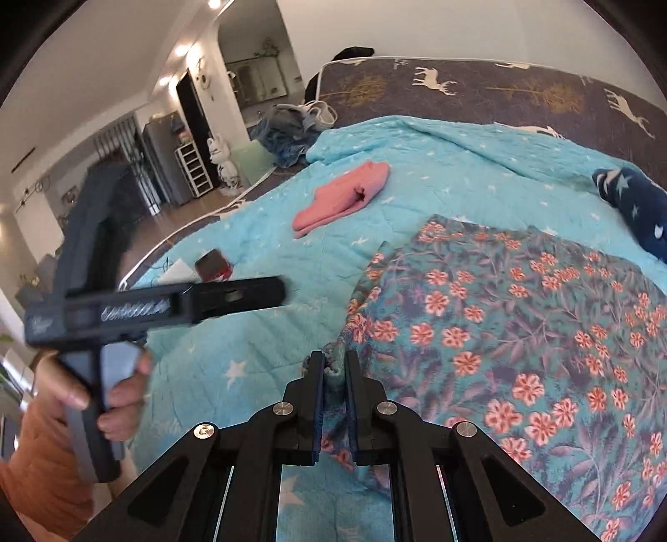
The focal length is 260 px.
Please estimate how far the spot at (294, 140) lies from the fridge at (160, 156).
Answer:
Around 326.1 cm.
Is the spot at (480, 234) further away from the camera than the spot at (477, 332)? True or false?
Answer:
True.
